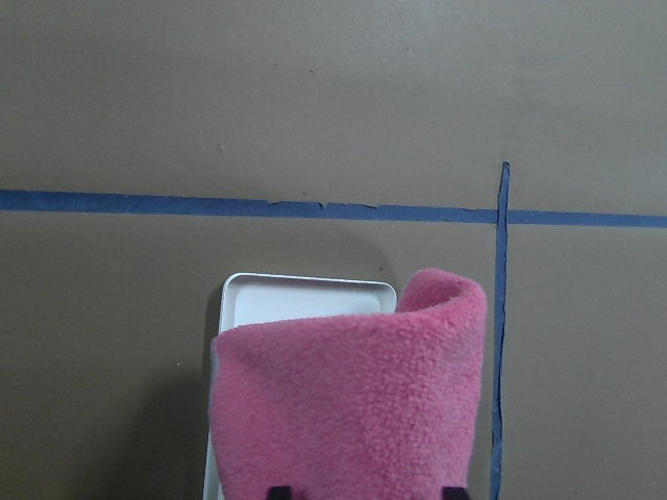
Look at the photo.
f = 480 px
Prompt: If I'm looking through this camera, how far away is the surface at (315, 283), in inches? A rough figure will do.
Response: roughly 11 in

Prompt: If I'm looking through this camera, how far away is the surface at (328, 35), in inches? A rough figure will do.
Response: roughly 11 in

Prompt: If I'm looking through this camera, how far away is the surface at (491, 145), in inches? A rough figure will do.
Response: roughly 13 in

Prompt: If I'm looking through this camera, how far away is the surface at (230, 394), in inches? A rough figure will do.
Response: roughly 7 in

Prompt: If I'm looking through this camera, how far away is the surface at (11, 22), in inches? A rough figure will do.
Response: roughly 9 in

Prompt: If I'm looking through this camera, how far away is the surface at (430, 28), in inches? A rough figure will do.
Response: roughly 12 in

